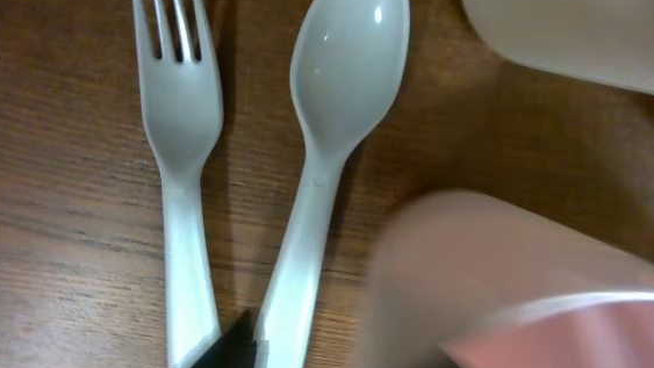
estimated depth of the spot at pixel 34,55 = 11.9 cm
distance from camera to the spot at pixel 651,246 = 13.8 cm
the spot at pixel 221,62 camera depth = 12.0 cm
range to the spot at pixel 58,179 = 13.0 cm
